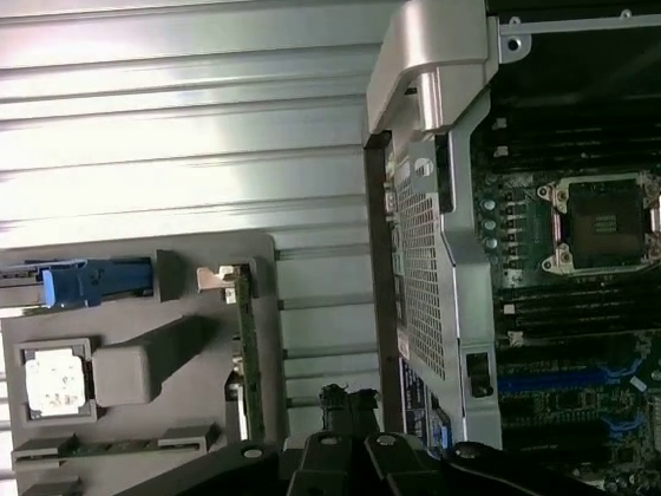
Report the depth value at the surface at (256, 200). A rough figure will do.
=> 37 cm
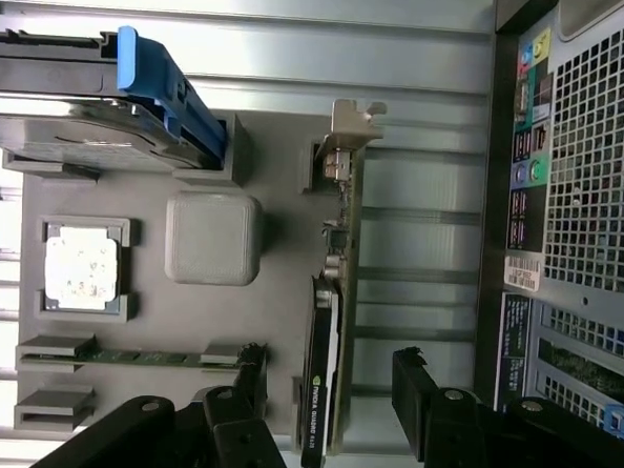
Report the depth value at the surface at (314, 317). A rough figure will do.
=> 19 cm
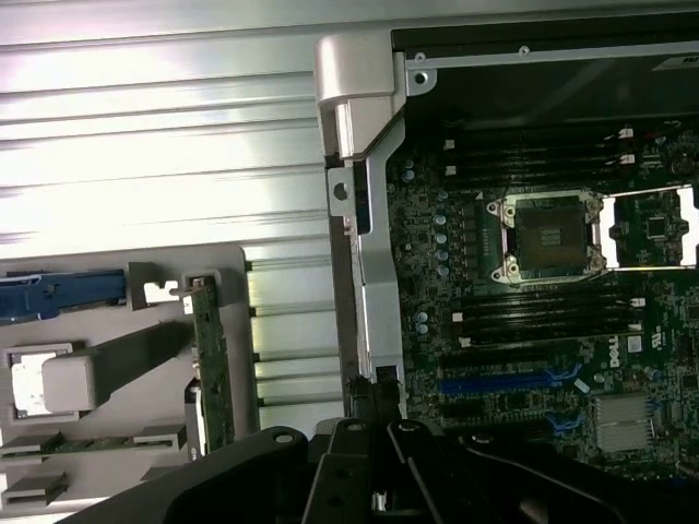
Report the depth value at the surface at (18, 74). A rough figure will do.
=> 37 cm
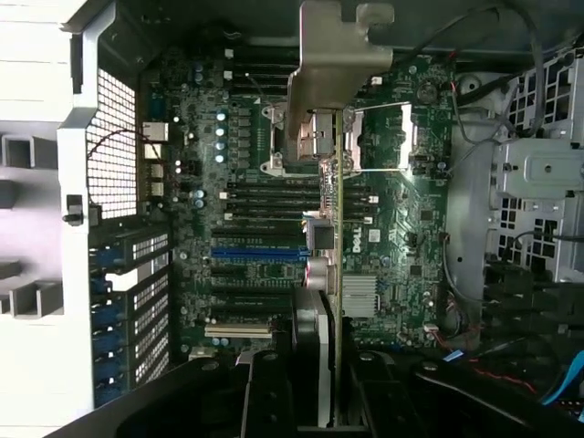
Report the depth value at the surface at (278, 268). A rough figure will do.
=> 38 cm
